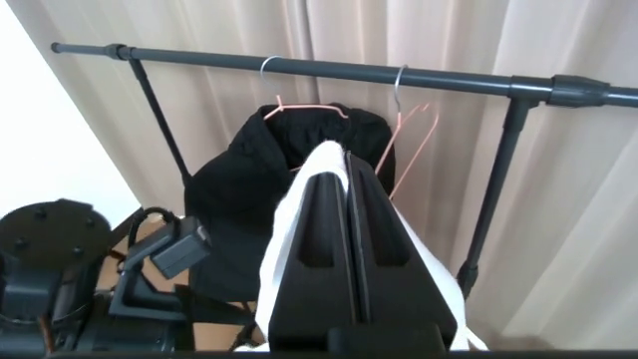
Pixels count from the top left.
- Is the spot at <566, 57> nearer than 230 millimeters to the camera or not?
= nope
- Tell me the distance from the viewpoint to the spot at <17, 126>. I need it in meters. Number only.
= 1.335
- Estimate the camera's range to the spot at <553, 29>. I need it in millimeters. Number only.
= 538
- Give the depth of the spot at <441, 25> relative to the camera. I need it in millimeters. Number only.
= 612
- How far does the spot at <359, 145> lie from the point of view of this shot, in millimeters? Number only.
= 677
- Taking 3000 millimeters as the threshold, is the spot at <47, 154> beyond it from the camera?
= nope
